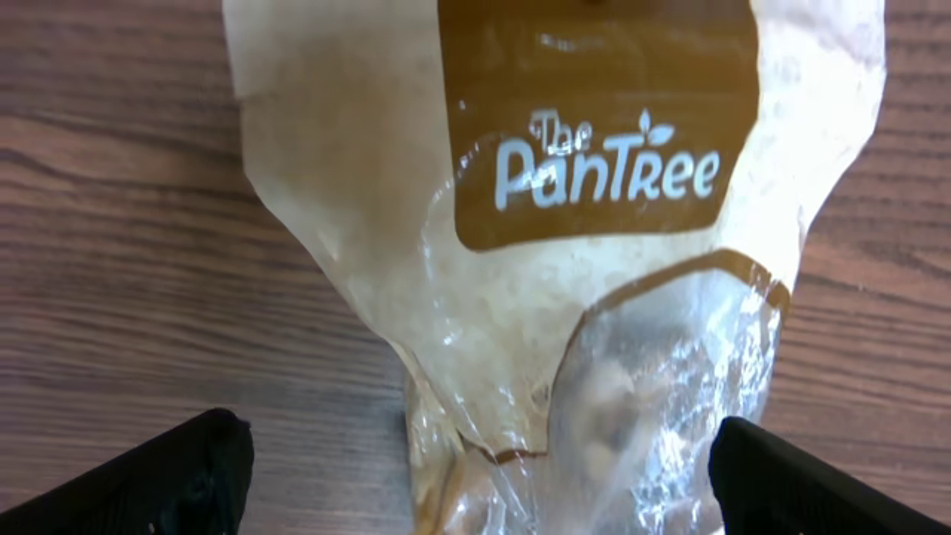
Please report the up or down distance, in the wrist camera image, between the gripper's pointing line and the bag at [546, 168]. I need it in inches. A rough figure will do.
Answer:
up by 2
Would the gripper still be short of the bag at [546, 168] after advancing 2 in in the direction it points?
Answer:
no
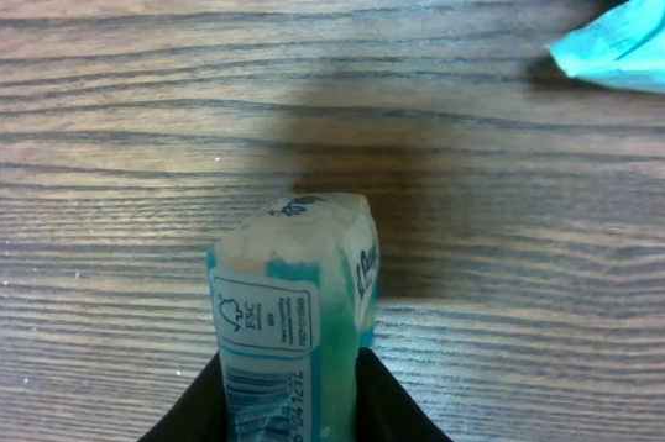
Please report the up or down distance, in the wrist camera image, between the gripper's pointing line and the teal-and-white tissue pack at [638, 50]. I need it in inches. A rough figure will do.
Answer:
up by 3
